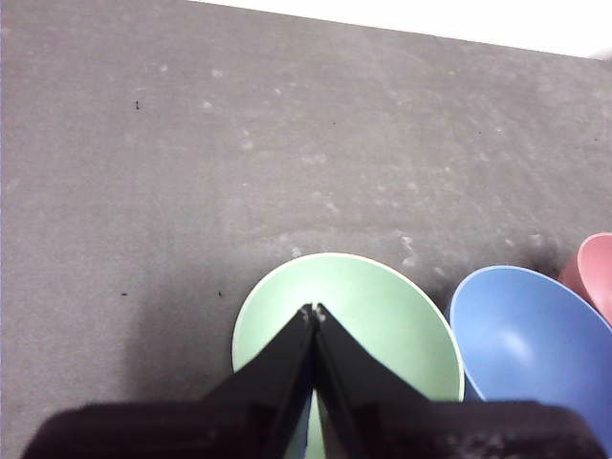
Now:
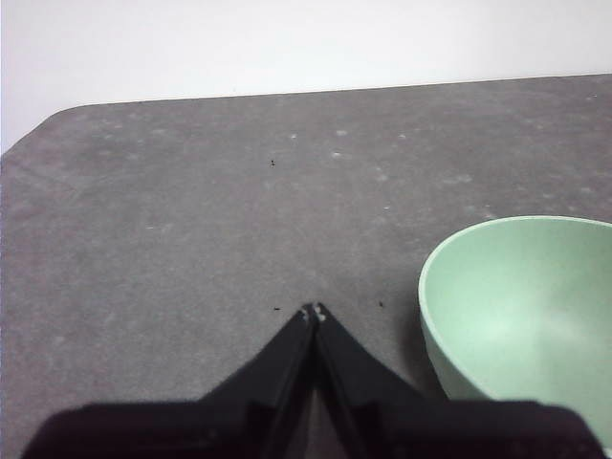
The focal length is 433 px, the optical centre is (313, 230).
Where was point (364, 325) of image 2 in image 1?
[202, 314]
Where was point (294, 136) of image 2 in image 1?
[164, 68]
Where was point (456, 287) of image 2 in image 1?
[272, 306]
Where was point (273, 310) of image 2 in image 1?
[120, 295]
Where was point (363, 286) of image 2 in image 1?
[208, 273]
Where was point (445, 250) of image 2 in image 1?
[264, 285]
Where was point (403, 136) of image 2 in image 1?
[277, 91]
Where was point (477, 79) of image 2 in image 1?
[364, 23]
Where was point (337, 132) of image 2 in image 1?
[212, 71]
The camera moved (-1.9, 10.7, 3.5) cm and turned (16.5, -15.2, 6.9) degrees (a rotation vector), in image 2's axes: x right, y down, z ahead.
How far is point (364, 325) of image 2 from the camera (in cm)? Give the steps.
Match in image 1: (202, 314)
Lens distortion: small
Corrected for the turn = (202, 314) rotated by (-16.5, 15.2, -6.9) degrees = (334, 458)
Parallax in y = 458 - 325 = 133 px
Pixels from centre = 458 - 230 = 228 px
Depth = (focal length × move down - pixels from centre × move ahead) / parallax = (433 × 10.7 - 228 × 3.5) / 133 = (4633.1 - 798) / 133 = 3835.1 / 133 = 28.8 cm
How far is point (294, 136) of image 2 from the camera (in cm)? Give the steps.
Match in image 1: (164, 68)
Lens distortion: small
Corrected for the turn = (164, 68) rotated by (-16.5, 15.2, -6.9) degrees = (280, 215)
Parallax in y = 215 - 136 = 79 px
Pixels from centre = 215 - 230 = -15 px
Depth = (focal length × move down - pixels from centre × move ahead) / parallax = (433 × 10.7 - (-15) × 3.5) / 79 = (4633.1 - (-52.5)) / 79 = 4685.6 / 79 = 59.3 cm
